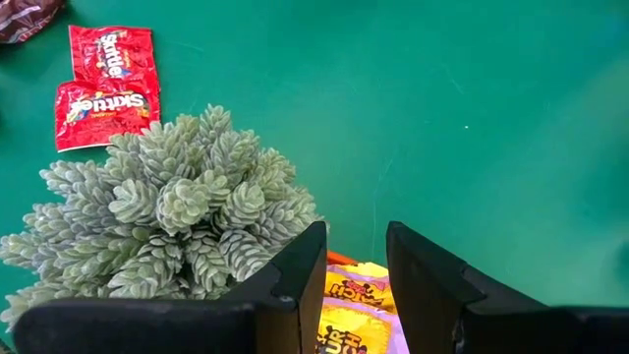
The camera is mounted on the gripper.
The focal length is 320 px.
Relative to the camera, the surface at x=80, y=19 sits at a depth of 13 inches.
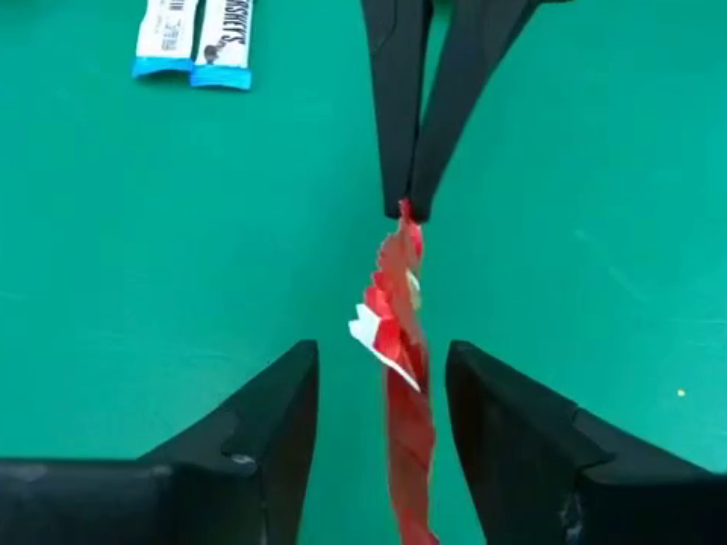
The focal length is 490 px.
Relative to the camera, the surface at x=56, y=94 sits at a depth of 10 inches.
